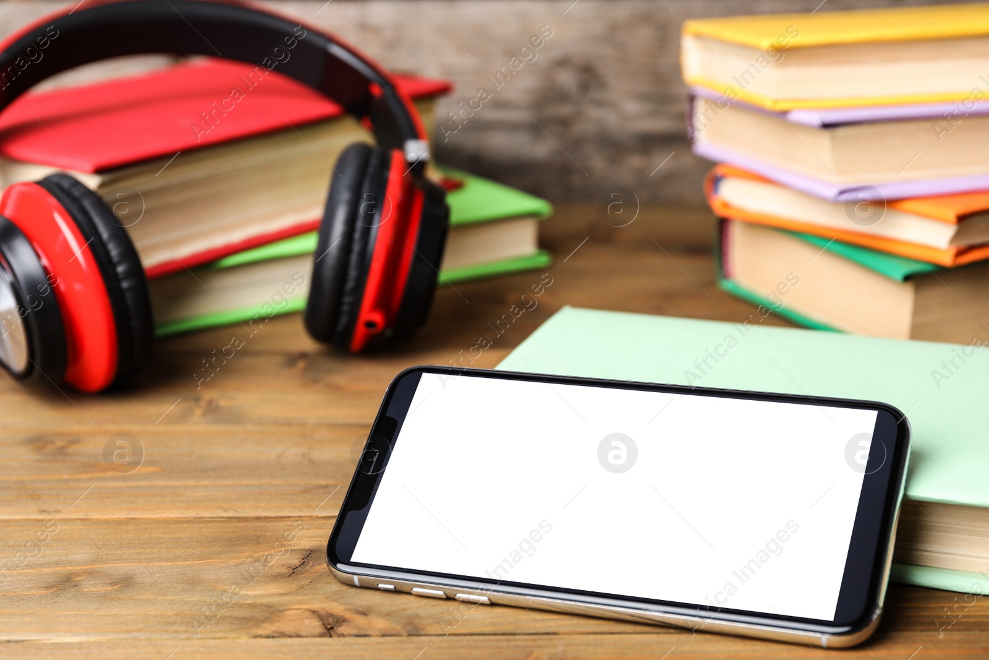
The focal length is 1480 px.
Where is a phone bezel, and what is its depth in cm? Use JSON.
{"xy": [857, 559], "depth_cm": 36.6}
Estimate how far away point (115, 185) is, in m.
0.54
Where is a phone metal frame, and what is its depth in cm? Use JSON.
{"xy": [639, 607], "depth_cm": 37.0}
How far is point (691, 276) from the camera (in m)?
0.62
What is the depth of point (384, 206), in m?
0.50
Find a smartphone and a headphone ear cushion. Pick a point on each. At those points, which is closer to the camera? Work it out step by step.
Smartphone: at (627, 501), depth ≈ 38.9 cm
Headphone ear cushion: at (111, 269), depth ≈ 48.5 cm
Compare the depths: 38.9 < 48.5
Answer: smartphone
